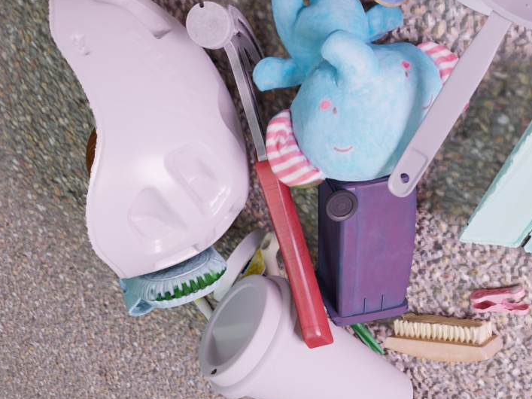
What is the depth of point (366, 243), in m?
0.614
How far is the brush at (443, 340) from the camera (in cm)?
71.9
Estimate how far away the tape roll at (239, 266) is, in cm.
77.3
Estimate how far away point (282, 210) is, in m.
0.614
